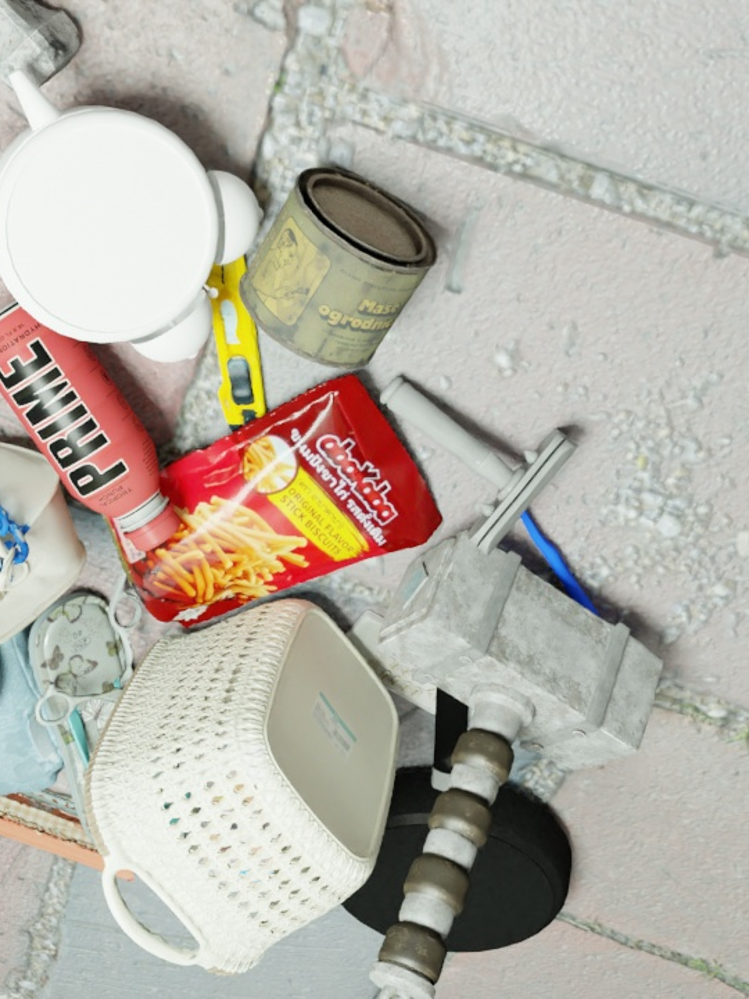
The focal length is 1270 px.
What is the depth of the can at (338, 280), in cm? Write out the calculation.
Edge pixels: (382, 189), (284, 347)
Actual span parallel to the image plane: about 10.5 cm
Apparent span = sqrt((382 - 284)^2 + (347 - 189)^2) = 186 px
Depth = focal length * actual span / apparent span = 1270 * 10.5 / 186 = 71.7 cm
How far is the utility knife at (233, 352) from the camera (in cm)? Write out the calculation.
Edge pixels: (225, 264), (244, 424)
Actual span parallel to the image plane: about 10.1 cm
Apparent span = sqrt((244 - 225)^2 + (424 - 264)^2) = 161 px
Depth = focal length * actual span / apparent span = 1270 * 10.1 / 161 = 79.7 cm
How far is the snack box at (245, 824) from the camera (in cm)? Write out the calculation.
Edge pixels: (239, 741), (239, 907)
Actual span parallel to the image plane: about 13.7 cm
Apparent span = 907 - 741 = 166 px
Depth = focal length * actual span / apparent span = 1270 * 13.7 / 166 = 104.8 cm
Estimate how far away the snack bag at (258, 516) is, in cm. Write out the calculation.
Edge pixels: (133, 583), (406, 445)
Actual span parallel to the image plane: about 20.6 cm
Apparent span = sqrt((406 - 133)^2 + (583 - 445)^2) = 306 px
Depth = focal length * actual span / apparent span = 1270 * 20.6 / 306 = 85.5 cm
